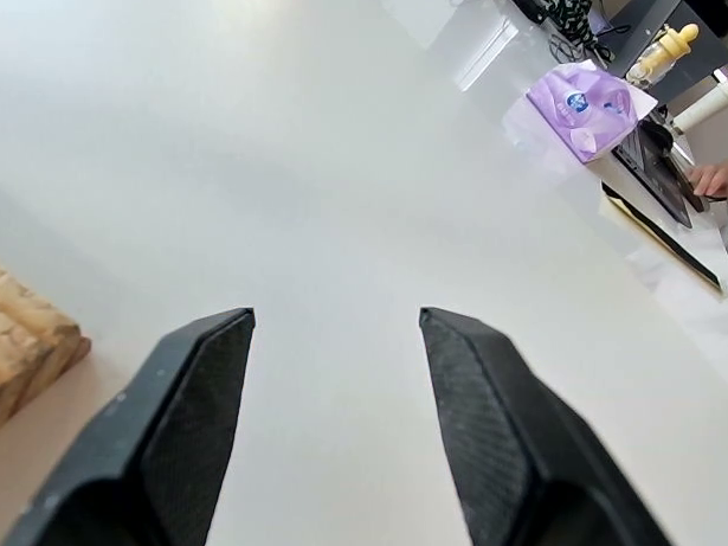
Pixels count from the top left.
- 3D dist point (x=656, y=230) to point (x=298, y=239): 49 cm.
- distance camera to point (x=298, y=239): 16 cm.
- distance camera to point (x=347, y=403): 13 cm.
